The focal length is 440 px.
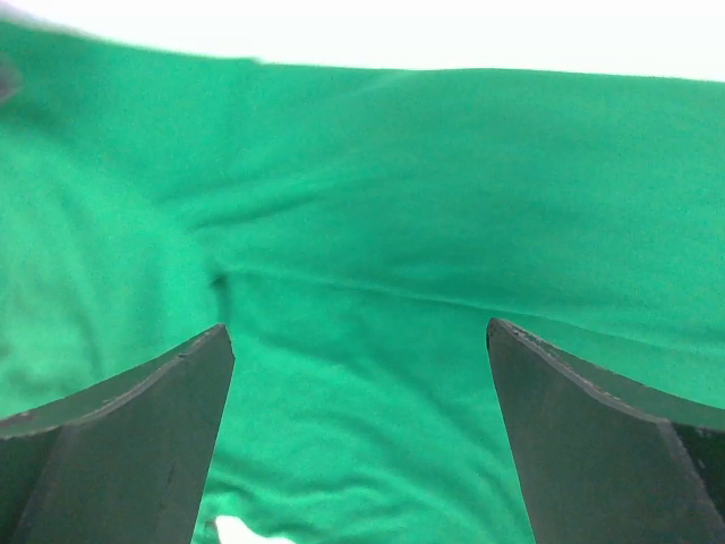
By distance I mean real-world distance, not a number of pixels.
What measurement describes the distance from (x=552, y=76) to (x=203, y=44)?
210 millimetres

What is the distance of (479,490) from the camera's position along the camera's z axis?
26.1 cm

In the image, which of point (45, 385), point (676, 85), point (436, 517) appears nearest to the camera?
point (676, 85)

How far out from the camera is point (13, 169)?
0.31 m

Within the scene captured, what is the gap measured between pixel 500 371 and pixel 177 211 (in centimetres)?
23.3

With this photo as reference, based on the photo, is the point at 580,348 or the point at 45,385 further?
the point at 45,385

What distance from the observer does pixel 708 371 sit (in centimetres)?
21.5

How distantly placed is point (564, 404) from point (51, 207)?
1.137ft

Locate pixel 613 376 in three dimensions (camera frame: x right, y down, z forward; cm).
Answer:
(5.3, 2.1, 9.3)

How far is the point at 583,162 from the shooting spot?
230 millimetres

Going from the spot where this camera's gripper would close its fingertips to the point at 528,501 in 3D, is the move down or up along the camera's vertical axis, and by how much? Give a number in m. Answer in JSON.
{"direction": "down", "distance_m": 0.042}

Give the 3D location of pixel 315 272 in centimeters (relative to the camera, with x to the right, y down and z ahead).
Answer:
(-3.0, -0.2, 27.2)

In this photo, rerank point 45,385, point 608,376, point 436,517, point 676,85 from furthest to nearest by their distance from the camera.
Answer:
point 45,385, point 436,517, point 676,85, point 608,376

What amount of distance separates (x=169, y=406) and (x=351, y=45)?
22.9 centimetres

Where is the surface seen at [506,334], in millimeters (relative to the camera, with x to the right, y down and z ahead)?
(42, 17, 130)

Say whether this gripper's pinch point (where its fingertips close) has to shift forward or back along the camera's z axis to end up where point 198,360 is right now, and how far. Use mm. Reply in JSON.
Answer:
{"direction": "back", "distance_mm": 32}

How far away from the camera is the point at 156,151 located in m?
0.28

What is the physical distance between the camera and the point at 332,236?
0.27 metres

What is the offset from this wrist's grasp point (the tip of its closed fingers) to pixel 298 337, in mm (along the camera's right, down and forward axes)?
(-40, 21, 130)

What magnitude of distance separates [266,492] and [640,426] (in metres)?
0.28

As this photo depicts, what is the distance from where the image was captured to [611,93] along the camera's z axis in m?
0.23

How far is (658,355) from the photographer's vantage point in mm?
222

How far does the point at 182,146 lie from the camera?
28.0cm

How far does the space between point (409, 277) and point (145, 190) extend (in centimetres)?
18.3

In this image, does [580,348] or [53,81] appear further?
[53,81]

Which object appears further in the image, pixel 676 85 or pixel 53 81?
pixel 53 81

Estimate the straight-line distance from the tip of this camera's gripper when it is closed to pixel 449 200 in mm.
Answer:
128
